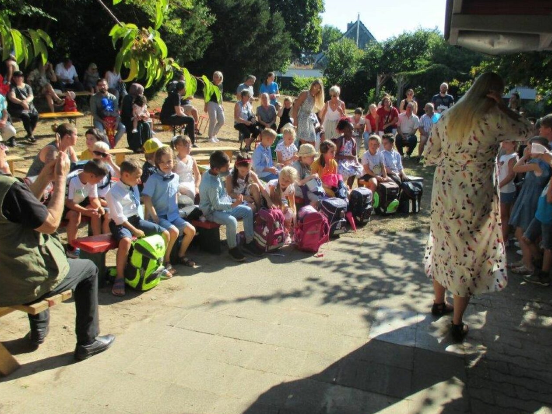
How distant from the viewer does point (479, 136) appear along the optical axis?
3.81m

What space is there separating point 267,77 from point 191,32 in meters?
7.83

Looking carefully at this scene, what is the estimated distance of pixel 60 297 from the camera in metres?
3.41

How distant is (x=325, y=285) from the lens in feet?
17.6

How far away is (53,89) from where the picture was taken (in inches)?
539

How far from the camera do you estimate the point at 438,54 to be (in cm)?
3140

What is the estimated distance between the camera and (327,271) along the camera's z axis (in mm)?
5795

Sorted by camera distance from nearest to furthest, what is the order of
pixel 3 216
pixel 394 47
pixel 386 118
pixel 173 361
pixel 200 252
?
pixel 3 216
pixel 173 361
pixel 200 252
pixel 386 118
pixel 394 47

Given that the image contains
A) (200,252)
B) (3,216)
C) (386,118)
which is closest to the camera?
(3,216)

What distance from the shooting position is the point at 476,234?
4.00 metres

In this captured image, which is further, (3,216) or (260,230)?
(260,230)

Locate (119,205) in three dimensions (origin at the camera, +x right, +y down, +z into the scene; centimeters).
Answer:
(-159, -1, 506)

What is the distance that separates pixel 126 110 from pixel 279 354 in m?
7.90

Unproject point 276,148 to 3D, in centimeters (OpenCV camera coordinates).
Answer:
(1, -100, 861)

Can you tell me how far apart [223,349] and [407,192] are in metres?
5.44

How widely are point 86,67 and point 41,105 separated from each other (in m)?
3.49

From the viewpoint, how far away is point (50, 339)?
396 centimetres

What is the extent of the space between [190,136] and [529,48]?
8.37m

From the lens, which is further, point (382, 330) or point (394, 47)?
point (394, 47)

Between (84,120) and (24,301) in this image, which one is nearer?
(24,301)

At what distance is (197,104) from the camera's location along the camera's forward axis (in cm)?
2032

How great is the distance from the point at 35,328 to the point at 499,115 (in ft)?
12.7

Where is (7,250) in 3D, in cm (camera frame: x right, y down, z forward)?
(-170, 28, 313)
